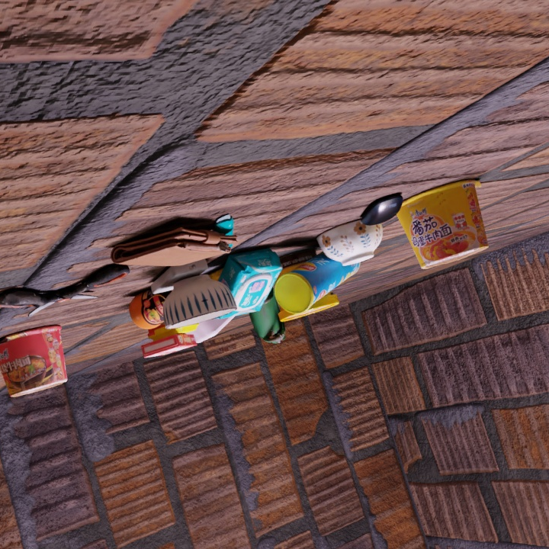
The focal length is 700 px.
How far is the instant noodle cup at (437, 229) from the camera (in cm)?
112.2
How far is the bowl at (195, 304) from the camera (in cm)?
109.4
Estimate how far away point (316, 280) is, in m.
1.202
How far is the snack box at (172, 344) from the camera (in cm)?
139.6
